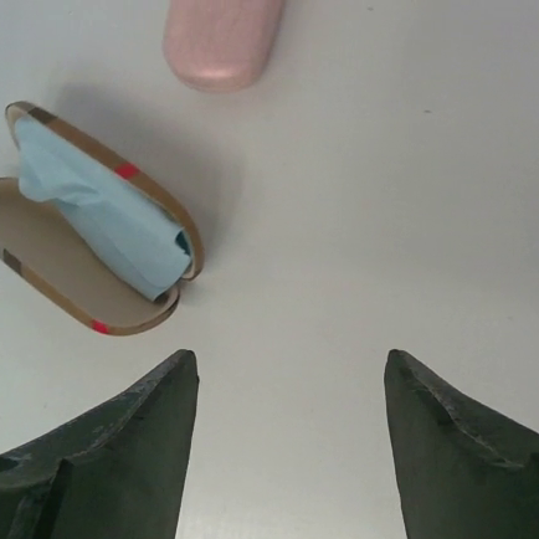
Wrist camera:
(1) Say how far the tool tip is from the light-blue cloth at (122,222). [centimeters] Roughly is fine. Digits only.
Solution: 21
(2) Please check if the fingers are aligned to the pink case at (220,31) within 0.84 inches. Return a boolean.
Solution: false
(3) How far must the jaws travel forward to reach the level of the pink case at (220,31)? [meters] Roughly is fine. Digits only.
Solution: 0.23
